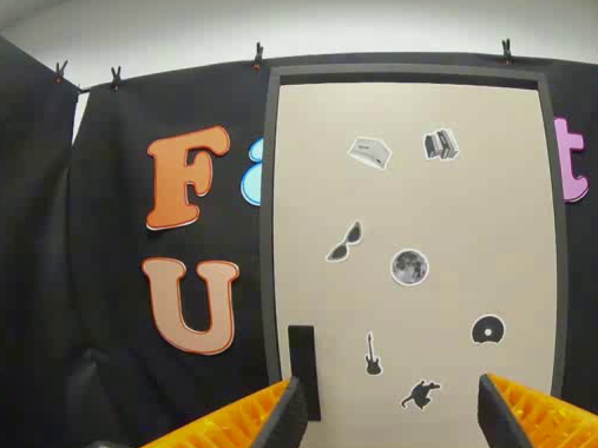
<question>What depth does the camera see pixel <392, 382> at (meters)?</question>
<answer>0.411m.</answer>
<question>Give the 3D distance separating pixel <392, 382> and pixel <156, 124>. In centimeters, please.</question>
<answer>110.1cm.</answer>
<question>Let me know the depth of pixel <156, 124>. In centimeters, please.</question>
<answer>115.5cm.</answer>
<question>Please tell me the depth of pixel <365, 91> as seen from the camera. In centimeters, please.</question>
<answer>46.1cm.</answer>
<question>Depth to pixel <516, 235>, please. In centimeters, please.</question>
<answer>40.5cm.</answer>
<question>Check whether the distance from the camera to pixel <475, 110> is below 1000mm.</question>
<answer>Yes.</answer>
